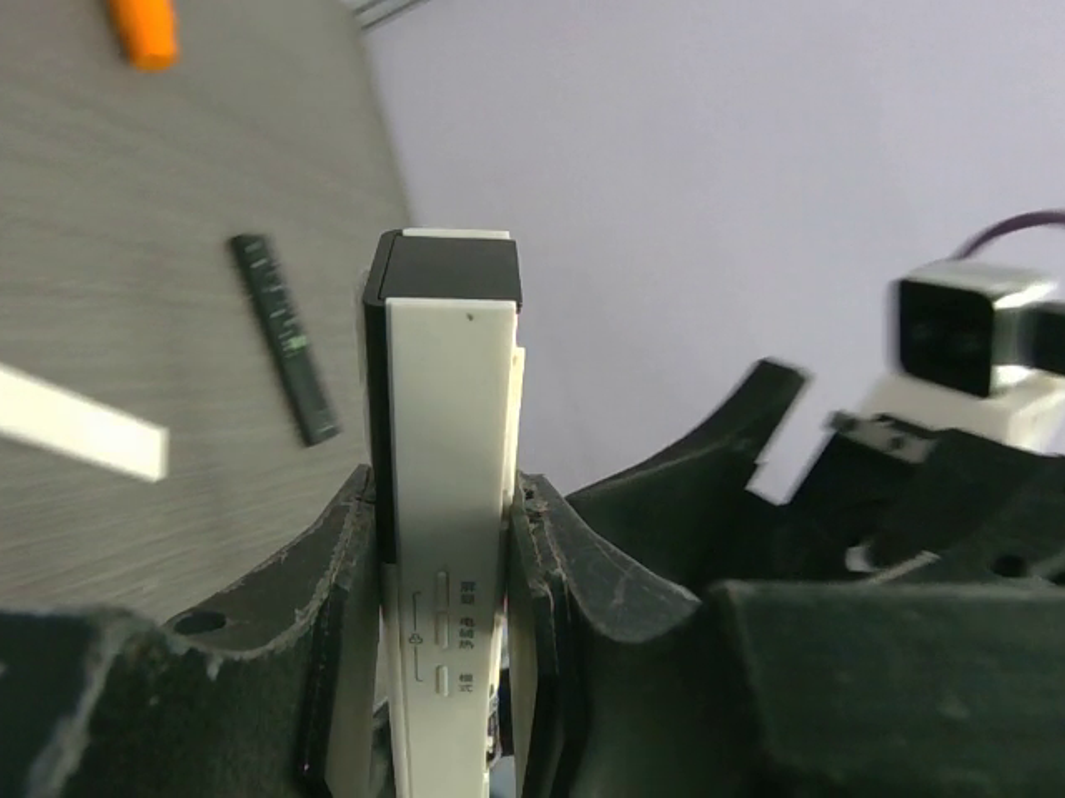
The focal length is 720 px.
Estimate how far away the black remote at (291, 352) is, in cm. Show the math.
True size ≈ 15.0 cm
Edges: (246, 234), (324, 439)
Size in pixels = √((324 − 246)² + (439 − 234)²) = 219 px
Depth = focal length × true size / size in pixels = 720 × 15.0 / 219 = 49.3 cm
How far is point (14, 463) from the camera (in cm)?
29.7
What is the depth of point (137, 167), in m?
0.421
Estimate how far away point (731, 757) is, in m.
0.036
